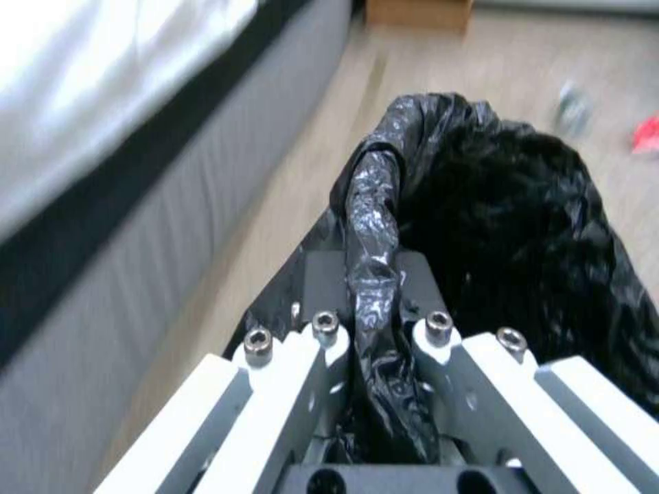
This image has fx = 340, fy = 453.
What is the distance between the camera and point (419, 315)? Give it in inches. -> about 3.9 inches
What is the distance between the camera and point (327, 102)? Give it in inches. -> about 40.1 inches
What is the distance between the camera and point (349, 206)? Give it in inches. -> about 4.9 inches
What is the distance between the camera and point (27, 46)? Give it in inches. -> about 8.6 inches
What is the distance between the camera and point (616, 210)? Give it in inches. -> about 28.3 inches
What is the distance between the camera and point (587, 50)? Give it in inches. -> about 48.7 inches
